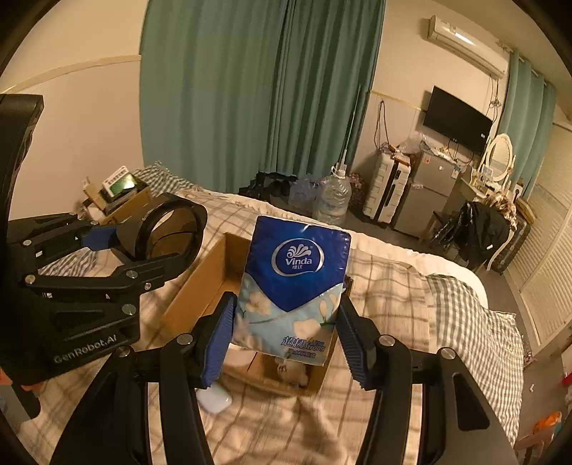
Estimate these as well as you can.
I wonder if the spot at pixel x=142, y=108 is further away from the camera than the spot at pixel x=403, y=281. Yes or no?
Answer: yes
I wonder if the spot at pixel x=255, y=177 is further away from the camera than the spot at pixel x=442, y=199. Yes or no?
Answer: yes
I wonder if the spot at pixel x=184, y=192 is further away from the camera than the spot at pixel x=403, y=210. Yes or no?
Answer: no
Depth of the spot at pixel x=435, y=157 from the viewer in cm? Tell me briefly.
Answer: Looks like 144 centimeters.
